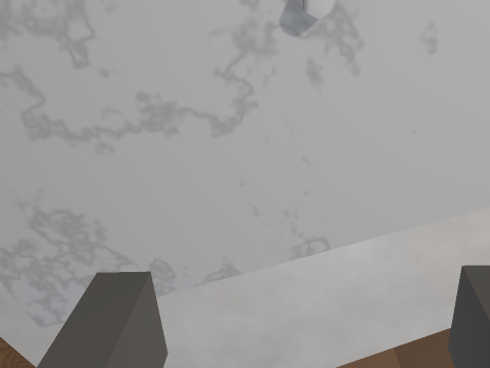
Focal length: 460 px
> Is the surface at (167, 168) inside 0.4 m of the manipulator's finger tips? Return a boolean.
True
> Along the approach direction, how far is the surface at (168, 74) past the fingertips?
About 19.8 cm
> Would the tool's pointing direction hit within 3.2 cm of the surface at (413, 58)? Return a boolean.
False
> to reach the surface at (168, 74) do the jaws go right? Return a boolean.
False
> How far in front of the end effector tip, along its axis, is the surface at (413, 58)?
About 20.1 cm
